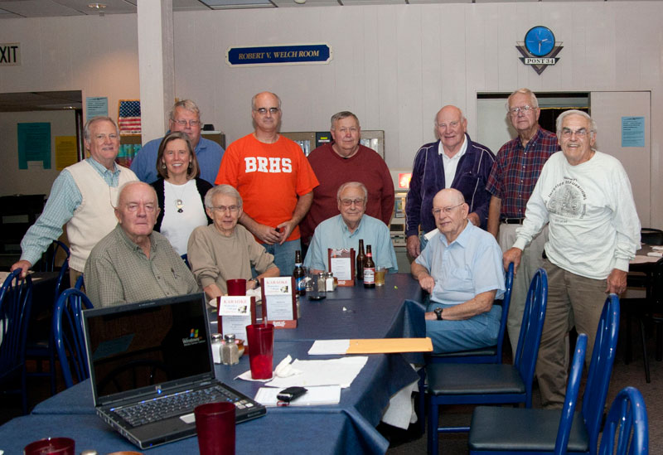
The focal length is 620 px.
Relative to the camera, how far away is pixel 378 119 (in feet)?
22.7

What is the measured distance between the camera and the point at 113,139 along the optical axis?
3.46 m

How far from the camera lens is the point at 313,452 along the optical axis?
1339 millimetres

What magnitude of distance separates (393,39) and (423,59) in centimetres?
40

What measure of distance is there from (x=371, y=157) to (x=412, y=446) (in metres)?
2.15

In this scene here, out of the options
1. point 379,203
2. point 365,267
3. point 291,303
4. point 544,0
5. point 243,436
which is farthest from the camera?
point 544,0

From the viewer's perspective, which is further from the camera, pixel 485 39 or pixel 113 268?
pixel 485 39

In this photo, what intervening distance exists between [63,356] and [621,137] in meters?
6.34

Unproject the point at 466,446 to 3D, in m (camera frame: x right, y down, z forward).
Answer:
(0.70, 1.13, 3.21)

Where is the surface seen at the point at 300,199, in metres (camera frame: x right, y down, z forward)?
(-0.22, -0.20, 4.34)

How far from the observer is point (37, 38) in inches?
288

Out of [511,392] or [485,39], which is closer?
[511,392]

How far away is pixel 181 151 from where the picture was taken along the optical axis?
3609 mm

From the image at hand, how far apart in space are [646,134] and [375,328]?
552 cm

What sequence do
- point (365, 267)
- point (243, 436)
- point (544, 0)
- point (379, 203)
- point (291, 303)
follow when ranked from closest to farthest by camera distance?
1. point (243, 436)
2. point (291, 303)
3. point (365, 267)
4. point (379, 203)
5. point (544, 0)

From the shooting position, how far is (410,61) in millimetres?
6844

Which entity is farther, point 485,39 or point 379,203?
point 485,39

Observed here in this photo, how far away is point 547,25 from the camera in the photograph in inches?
261

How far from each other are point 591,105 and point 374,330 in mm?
5296

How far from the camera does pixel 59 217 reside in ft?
10.7

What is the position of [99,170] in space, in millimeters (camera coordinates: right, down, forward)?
(-1283, -317, 3436)

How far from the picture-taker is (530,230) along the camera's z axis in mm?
3484

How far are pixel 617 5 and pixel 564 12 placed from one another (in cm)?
55
